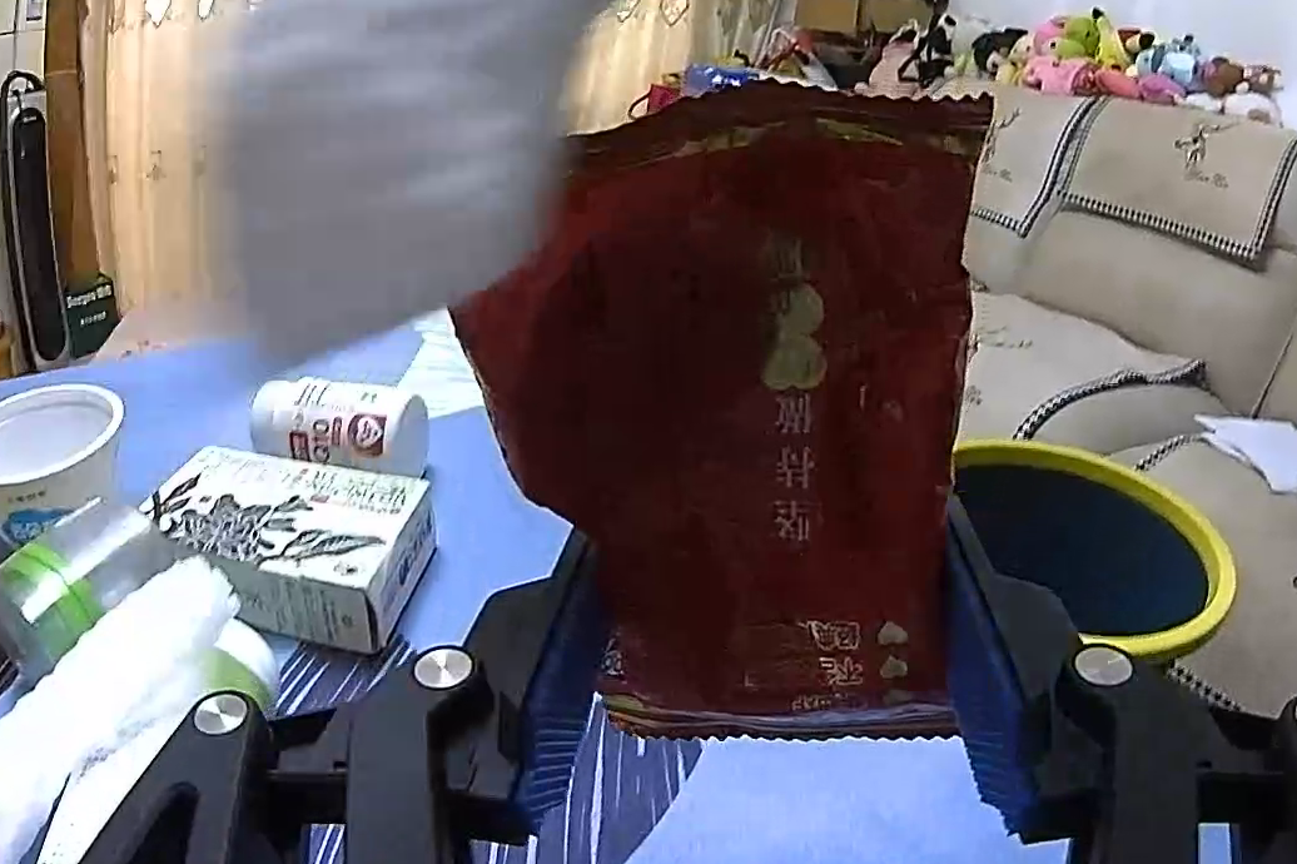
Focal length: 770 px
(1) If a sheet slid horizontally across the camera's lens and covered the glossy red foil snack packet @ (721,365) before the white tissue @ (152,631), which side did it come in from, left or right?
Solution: right
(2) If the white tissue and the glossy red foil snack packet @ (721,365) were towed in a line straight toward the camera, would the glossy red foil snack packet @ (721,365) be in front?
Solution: yes
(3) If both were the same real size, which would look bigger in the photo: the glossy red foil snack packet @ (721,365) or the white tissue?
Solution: the glossy red foil snack packet
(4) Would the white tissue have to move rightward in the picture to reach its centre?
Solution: yes
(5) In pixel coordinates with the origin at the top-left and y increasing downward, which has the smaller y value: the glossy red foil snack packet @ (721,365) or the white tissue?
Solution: the glossy red foil snack packet
